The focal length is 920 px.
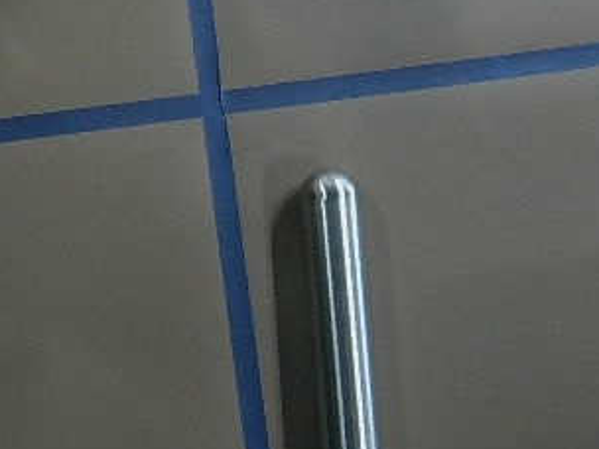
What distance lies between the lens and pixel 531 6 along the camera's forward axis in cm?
38.5

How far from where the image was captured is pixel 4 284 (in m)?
0.364

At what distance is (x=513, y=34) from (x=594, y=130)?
5.1 centimetres

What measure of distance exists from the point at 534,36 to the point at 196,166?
0.149 m

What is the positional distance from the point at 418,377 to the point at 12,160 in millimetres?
187

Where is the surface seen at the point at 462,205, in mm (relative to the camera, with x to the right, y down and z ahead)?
(66, -8, 386)

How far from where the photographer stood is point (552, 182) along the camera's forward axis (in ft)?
1.281

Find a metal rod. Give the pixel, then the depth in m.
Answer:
[343,408], 0.370 m

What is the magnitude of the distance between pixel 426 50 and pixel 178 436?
187 mm

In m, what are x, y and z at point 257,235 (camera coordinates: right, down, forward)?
(-0.017, 0.004, 0.376)

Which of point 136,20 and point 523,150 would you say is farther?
point 523,150

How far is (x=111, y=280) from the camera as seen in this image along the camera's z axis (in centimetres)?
36.9

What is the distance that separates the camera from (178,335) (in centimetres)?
37.4

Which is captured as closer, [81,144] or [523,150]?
[81,144]

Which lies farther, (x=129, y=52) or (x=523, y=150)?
(x=523, y=150)

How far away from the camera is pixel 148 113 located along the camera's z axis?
367mm

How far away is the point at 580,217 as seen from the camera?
0.393 meters

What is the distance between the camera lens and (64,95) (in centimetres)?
36.2
